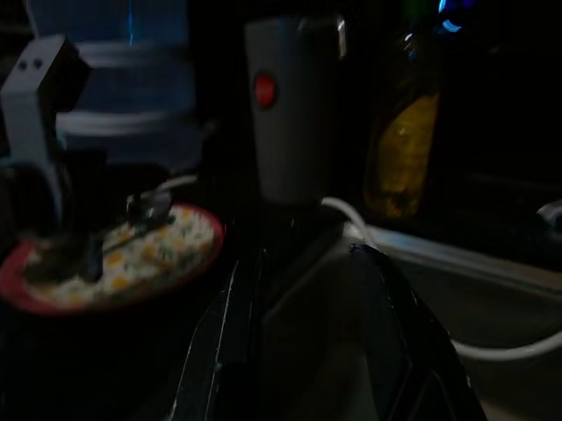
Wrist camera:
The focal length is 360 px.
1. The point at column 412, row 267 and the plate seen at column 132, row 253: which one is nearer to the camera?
the plate seen at column 132, row 253
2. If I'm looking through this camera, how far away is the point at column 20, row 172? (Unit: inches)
8.6 in
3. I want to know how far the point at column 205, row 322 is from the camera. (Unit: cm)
7.5 cm
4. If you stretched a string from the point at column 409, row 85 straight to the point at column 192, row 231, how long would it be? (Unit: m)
0.308 m
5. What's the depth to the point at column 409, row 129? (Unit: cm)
44.1 cm
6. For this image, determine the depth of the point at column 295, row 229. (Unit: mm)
451 mm
